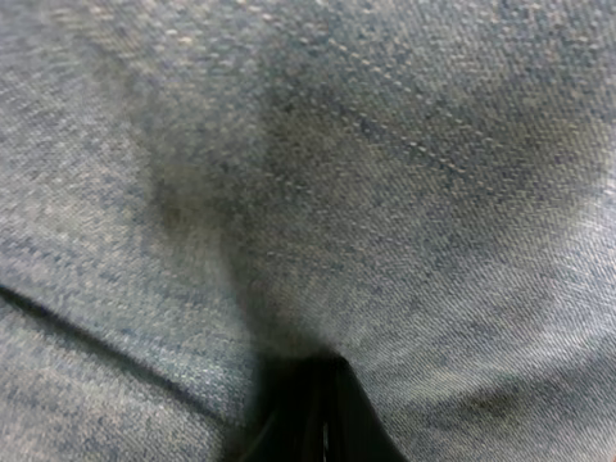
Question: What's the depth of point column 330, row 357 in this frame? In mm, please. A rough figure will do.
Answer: 97 mm

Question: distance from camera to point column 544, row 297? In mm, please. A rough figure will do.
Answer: 90 mm

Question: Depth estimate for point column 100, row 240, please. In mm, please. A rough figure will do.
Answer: 87 mm

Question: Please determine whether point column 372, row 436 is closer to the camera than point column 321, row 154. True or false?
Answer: true

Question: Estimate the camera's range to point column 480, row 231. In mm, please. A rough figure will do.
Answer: 88 mm

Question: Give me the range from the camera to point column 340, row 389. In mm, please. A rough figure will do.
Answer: 76 mm

